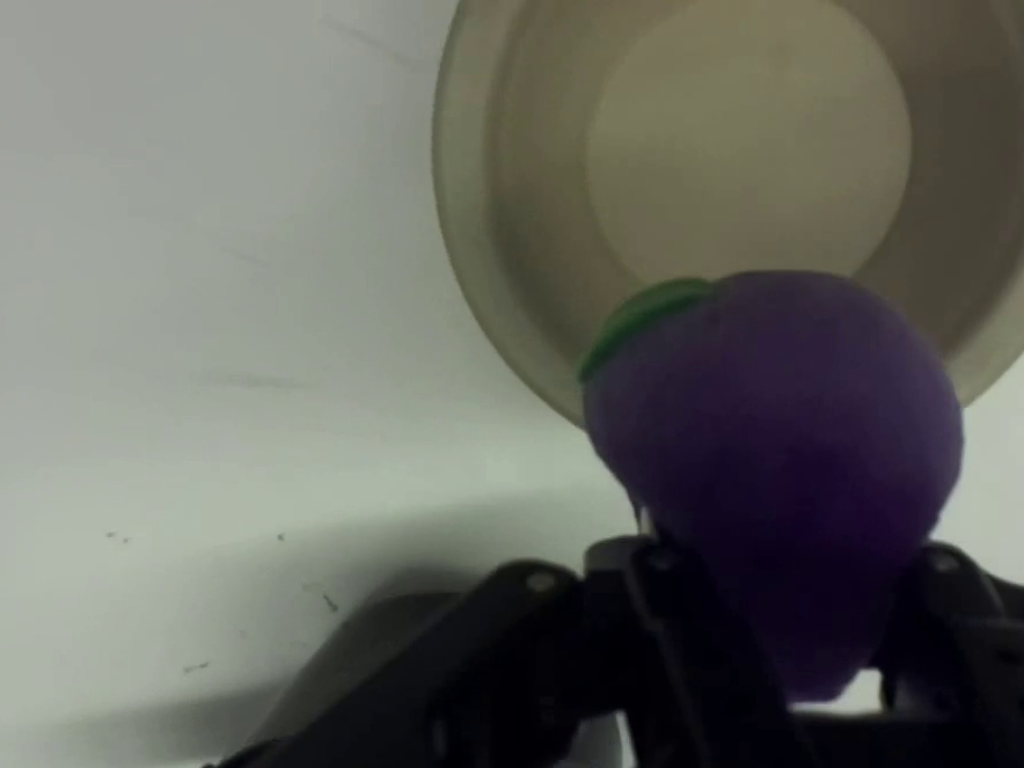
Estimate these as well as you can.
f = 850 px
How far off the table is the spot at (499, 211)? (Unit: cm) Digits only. 3.3
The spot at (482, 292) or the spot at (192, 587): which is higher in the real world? spot at (482, 292)
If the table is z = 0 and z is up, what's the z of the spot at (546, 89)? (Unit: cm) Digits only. 2.0
